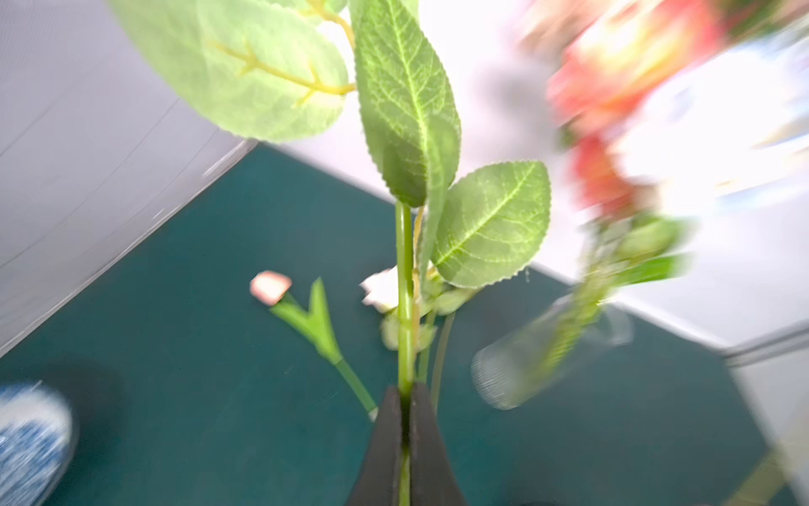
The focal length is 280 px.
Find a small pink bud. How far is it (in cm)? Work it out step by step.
Pixel: (271, 286)
Edges: (256, 275), (283, 295)
Size in the image = √((283 - 256)² + (295 - 275)²) = 34 px
Actual size ≈ 5.0 cm
Distance from the camera = focal length × actual size / size in the image = 280 × 5.0 / 34 = 41.2 cm
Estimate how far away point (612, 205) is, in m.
0.204
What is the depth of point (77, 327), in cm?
33.0
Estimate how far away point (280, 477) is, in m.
0.301
